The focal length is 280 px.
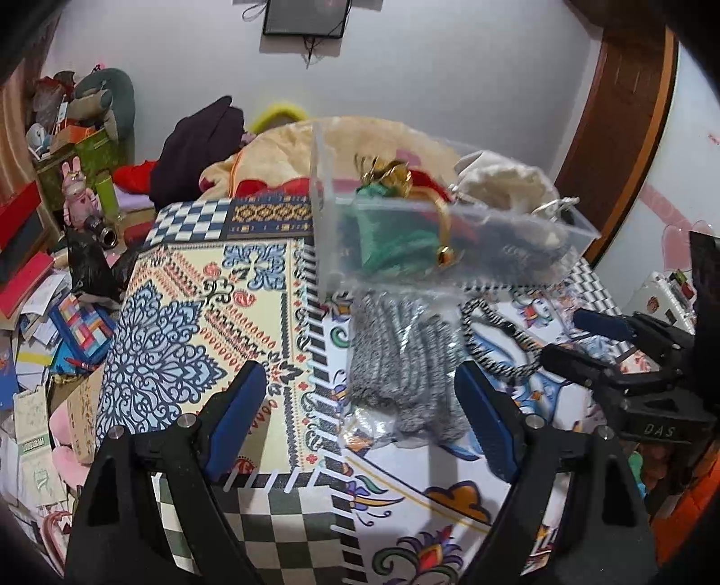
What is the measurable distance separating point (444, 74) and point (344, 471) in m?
1.797

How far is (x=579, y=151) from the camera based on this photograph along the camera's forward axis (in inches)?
57.81

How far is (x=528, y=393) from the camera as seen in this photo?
15.4cm

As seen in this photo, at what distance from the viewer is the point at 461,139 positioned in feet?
5.056

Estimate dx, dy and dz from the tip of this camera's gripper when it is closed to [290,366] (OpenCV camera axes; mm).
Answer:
(-40, 8, 19)

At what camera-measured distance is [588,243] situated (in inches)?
7.67

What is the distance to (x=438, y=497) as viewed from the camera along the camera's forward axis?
0.353ft

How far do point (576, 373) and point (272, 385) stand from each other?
0.172 meters

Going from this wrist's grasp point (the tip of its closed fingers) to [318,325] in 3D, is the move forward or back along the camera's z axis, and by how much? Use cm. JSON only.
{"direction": "forward", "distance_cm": 4.0}

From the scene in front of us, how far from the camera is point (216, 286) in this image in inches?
7.00

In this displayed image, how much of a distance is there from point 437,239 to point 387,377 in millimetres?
86

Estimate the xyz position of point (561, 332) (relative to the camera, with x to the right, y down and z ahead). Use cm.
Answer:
(17.8, 3.7, 19.6)

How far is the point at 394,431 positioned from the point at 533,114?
223.9cm

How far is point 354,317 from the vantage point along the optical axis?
0.171 meters

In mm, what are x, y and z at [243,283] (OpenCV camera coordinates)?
(-83, -5, 184)

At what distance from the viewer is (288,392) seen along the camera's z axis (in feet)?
0.453

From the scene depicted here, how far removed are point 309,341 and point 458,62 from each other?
70.27 inches

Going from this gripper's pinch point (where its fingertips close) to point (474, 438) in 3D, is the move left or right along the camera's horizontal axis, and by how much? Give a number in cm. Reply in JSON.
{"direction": "right", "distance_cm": 6.4}

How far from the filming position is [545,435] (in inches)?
2.39

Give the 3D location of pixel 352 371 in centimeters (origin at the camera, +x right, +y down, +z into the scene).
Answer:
(-0.5, 4.4, 14.6)

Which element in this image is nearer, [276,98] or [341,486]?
[341,486]

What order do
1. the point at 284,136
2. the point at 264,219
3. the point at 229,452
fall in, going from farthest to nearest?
the point at 284,136 → the point at 264,219 → the point at 229,452

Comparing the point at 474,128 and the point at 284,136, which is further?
the point at 474,128

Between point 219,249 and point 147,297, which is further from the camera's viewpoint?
point 219,249

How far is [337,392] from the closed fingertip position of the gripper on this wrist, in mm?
27

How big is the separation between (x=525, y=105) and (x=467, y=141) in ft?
1.907

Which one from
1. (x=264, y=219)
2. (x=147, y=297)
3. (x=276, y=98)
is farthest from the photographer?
(x=276, y=98)
